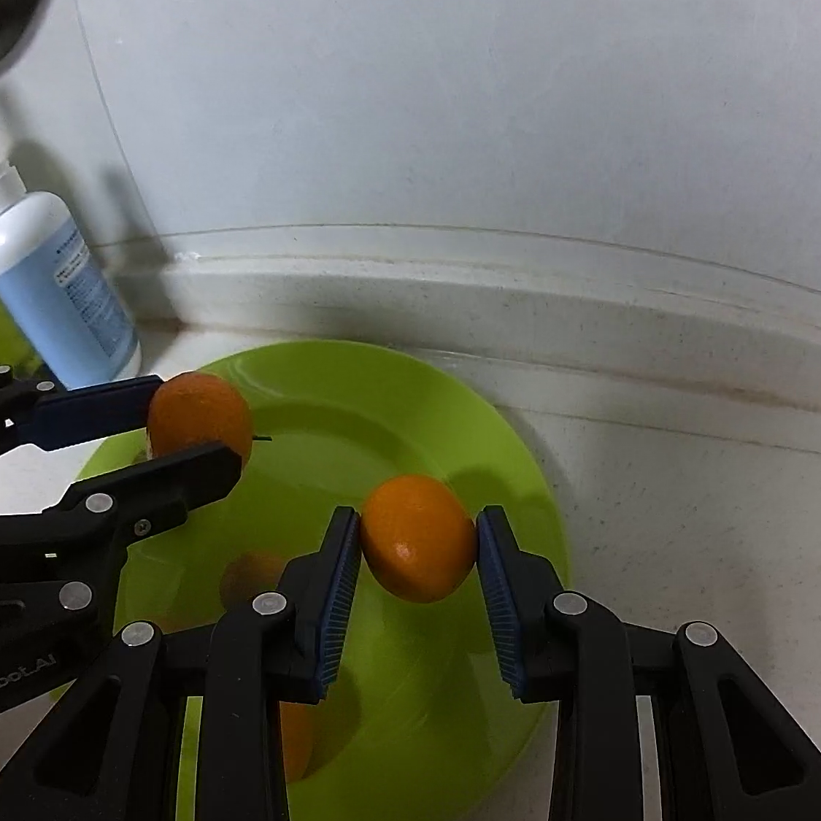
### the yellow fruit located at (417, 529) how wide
My estimate is 2.9 centimeters.

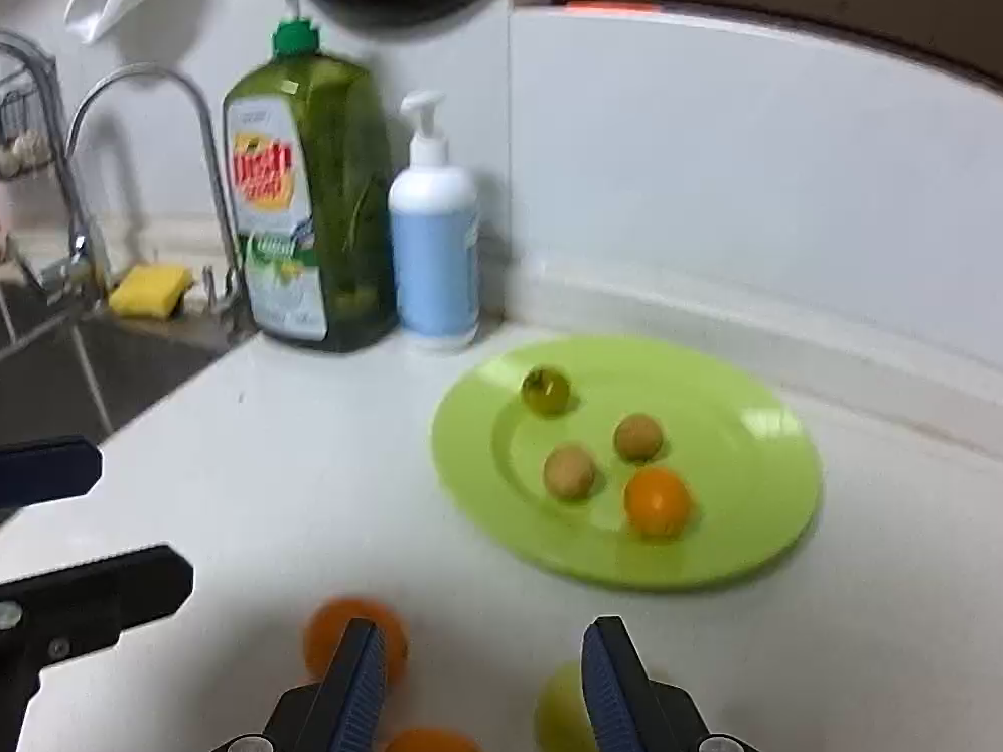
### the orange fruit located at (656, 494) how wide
My estimate is 3.3 centimeters.

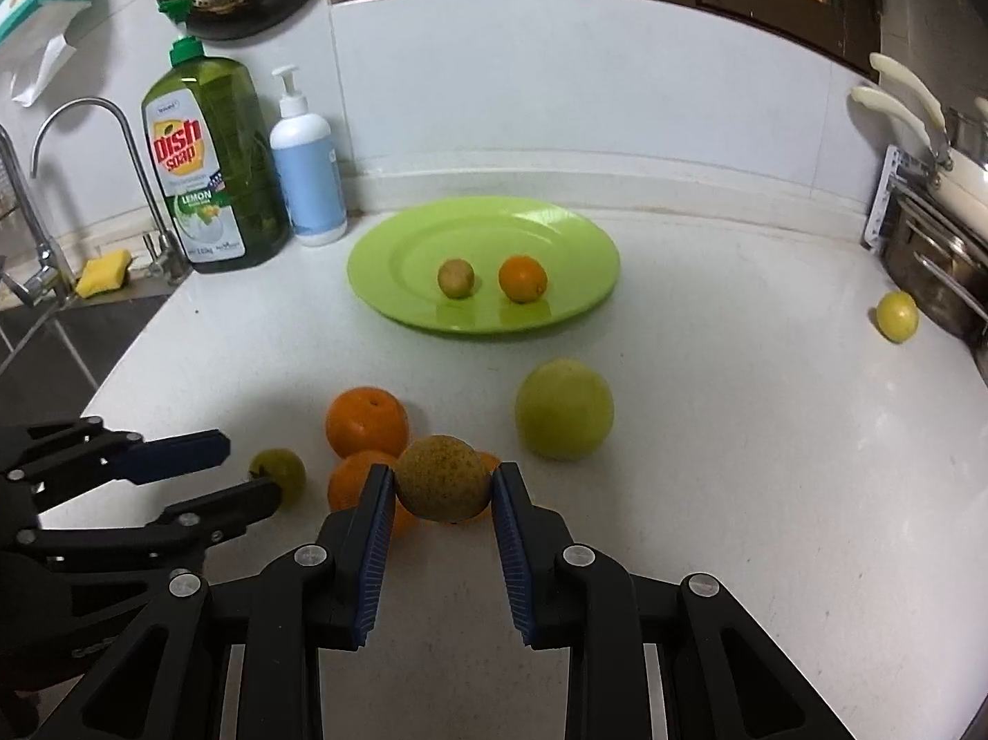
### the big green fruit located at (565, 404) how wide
My estimate is 4.8 centimeters.

